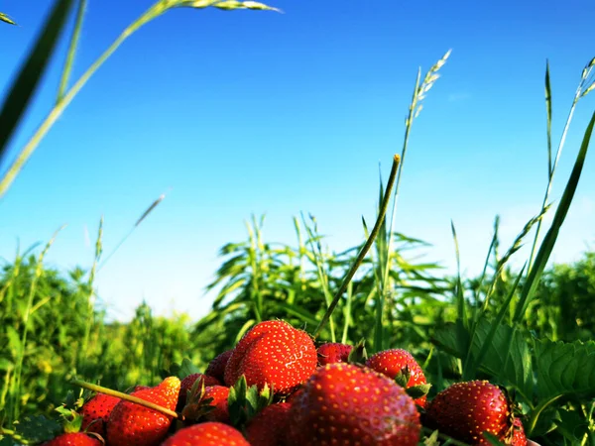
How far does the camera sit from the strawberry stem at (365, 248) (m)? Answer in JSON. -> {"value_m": 0.327}
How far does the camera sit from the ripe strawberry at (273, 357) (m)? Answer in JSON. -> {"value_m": 0.325}
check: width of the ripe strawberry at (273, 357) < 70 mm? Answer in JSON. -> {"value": true}
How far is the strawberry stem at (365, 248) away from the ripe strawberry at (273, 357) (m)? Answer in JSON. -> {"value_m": 0.054}
